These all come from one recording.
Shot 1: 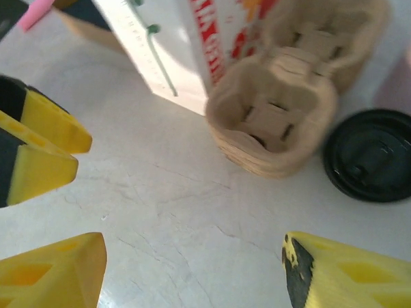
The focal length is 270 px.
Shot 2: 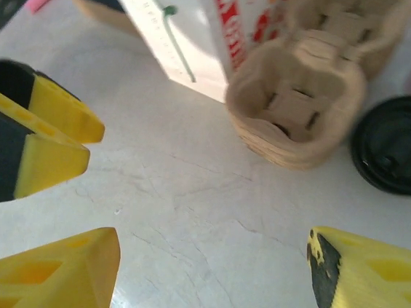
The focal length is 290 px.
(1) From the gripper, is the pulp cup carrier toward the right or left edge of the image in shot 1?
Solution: right
